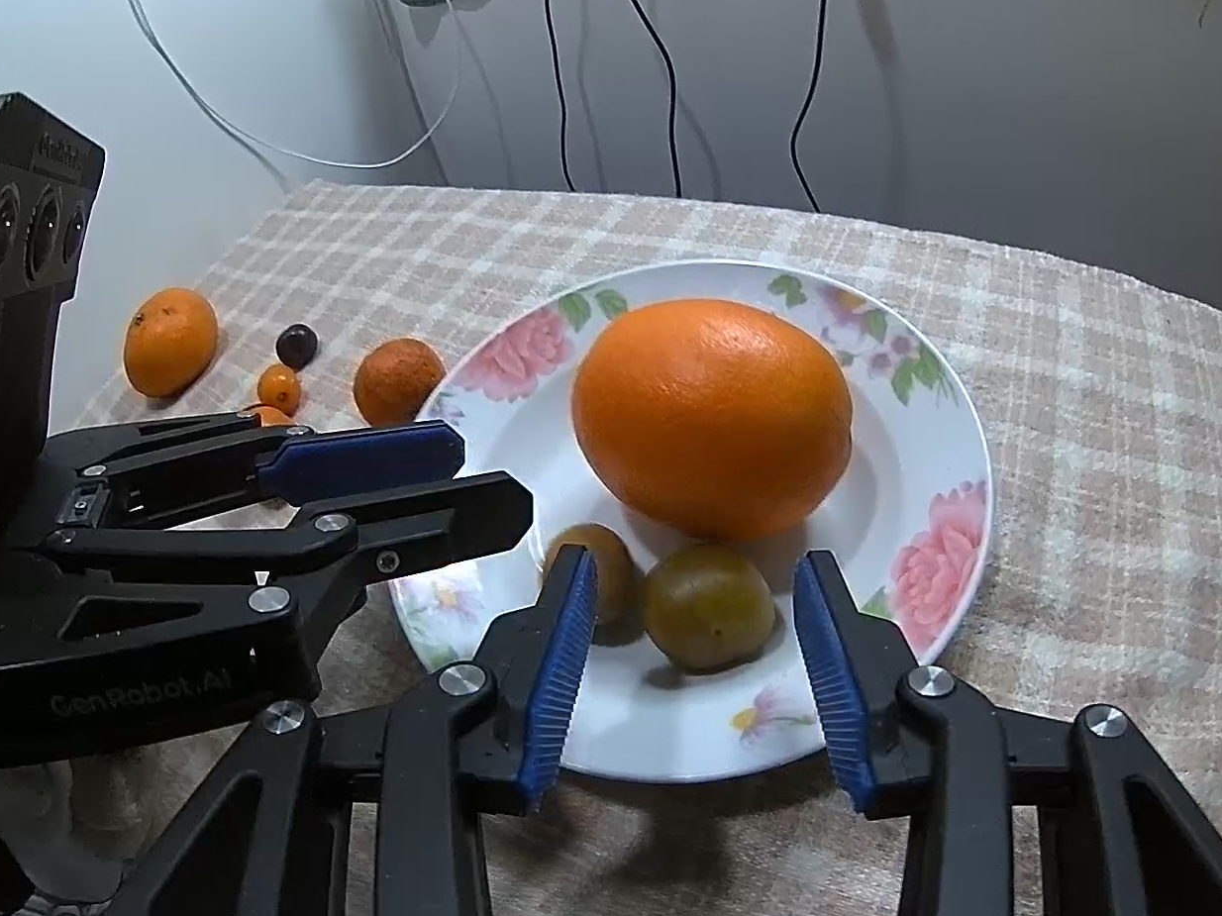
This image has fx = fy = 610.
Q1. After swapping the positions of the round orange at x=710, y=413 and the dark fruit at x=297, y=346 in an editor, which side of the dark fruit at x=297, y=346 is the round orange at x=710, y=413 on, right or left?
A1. Left.

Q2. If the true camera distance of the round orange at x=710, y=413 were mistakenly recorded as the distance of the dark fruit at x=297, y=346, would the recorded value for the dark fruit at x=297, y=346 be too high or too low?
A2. Too low.

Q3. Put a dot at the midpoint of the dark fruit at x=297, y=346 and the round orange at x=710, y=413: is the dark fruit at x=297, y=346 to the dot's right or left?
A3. Left.

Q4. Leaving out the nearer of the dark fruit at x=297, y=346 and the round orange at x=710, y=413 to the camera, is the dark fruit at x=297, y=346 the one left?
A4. Yes.

